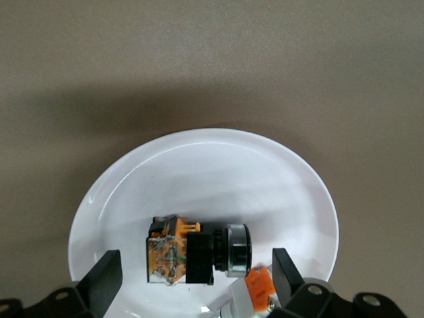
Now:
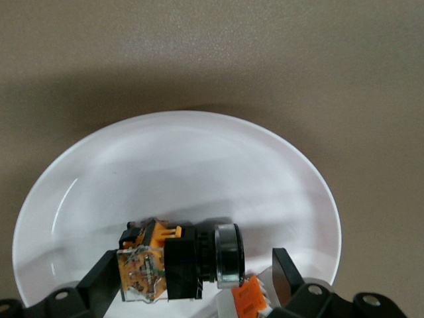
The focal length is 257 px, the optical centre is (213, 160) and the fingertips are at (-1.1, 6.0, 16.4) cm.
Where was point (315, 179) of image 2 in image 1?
[315, 182]
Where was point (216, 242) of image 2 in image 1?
[229, 237]
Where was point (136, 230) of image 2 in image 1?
[162, 223]
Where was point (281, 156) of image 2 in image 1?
[285, 161]
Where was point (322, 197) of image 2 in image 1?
[321, 198]
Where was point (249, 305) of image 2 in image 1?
[261, 291]
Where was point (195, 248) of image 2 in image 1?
[212, 241]
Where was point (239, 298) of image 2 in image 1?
[252, 286]
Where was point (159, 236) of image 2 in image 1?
[182, 229]
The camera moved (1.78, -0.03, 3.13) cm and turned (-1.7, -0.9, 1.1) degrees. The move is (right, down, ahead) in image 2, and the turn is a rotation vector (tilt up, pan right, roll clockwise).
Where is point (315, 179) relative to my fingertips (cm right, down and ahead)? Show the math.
In image 1: (315, 182)
Lens distortion: small
Corrected for the turn = (315, 182) rotated by (1.7, 0.9, -1.1) degrees = (320, 172)
Disparity in y = 172 − 179 = -7 px, too small to triangulate
Depth ≈ 15.2 cm
Right of the camera = (x − centre x) × depth ÷ focal length = (315 − 213) × 15.2 ÷ 257 = 6.0 cm
Down from the camera = (y − centre y) × depth ÷ focal length = (179 − 160) × 15.2 ÷ 257 = 1.1 cm
Offset = (right, down, depth) − fingertips = (6.0, 1.1, 15.2) − (-1.1, 6.0, 16.4) = (7.1, -4.9, -1.2) cm
Is that point where the fingertips would close? no
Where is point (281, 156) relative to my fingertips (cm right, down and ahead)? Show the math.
In image 1: (285, 161)
Lens distortion: small
Corrected for the turn = (285, 161) rotated by (1.7, 0.9, -1.1) degrees = (289, 152)
Disparity in x = 289 − 281 = 8 px, too small to triangulate
Depth ≈ 14.8 cm
Right of the camera = (x − centre x) × depth ÷ focal length = (281 − 213) × 14.8 ÷ 257 = 3.9 cm
Down from the camera = (y − centre y) × depth ÷ focal length = (156 − 160) × 14.8 ÷ 257 = -0.2 cm
Offset = (right, down, depth) − fingertips = (3.9, -0.2, 14.8) − (-1.1, 6.0, 16.4) = (5.0, -6.2, -1.6) cm
Is that point where the fingertips would close? no
